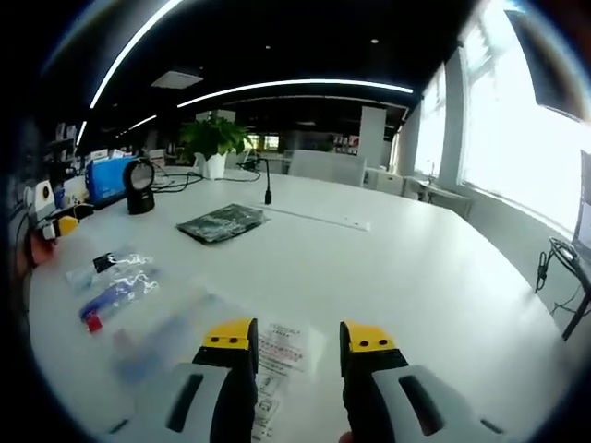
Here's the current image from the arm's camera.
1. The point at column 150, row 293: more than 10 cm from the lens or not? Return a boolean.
true
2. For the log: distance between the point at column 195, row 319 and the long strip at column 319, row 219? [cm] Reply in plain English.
Approximately 33.2 cm.
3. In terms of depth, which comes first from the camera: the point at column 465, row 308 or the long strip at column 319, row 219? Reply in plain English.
I'd say the point at column 465, row 308.
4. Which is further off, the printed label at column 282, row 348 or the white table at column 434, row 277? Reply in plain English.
I think the white table.
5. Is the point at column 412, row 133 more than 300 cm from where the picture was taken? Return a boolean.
true
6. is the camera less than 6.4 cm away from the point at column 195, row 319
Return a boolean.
false
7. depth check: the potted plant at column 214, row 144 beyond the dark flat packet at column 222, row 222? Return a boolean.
true
